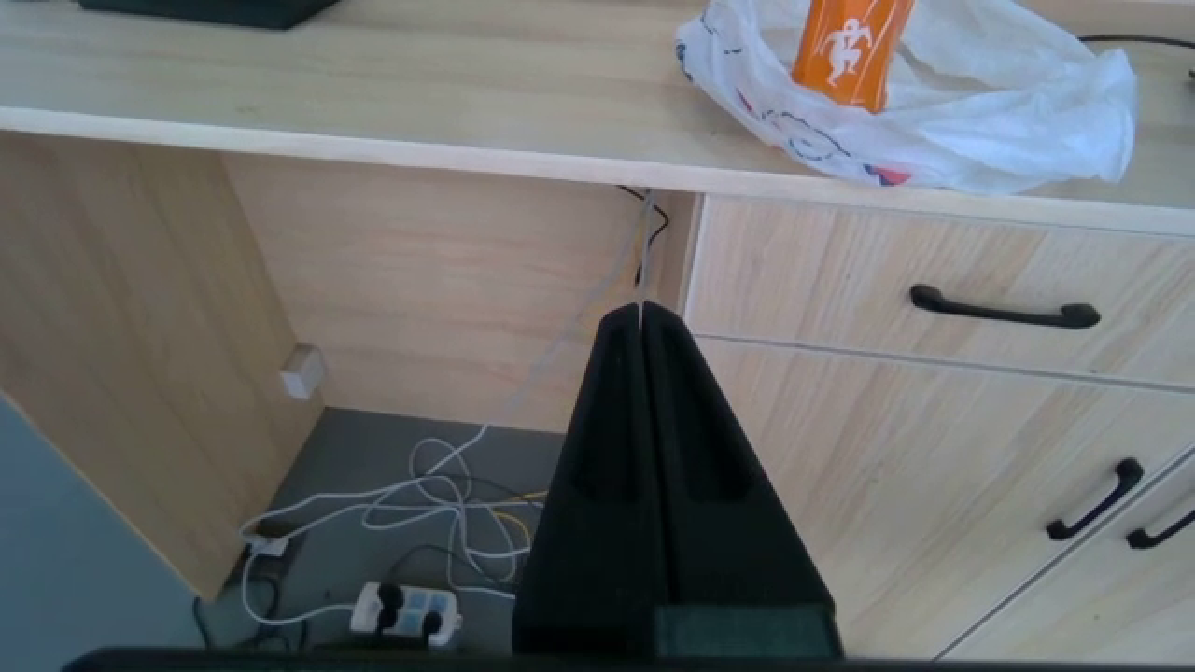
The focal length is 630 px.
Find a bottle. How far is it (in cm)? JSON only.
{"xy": [841, 62], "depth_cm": 40.6}
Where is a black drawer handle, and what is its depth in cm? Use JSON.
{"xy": [1076, 316], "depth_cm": 45.3}
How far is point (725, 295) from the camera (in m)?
0.487
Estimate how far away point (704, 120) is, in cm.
46.6
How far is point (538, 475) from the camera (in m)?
1.336
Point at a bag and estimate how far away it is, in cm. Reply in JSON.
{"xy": [1005, 120], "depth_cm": 34.4}
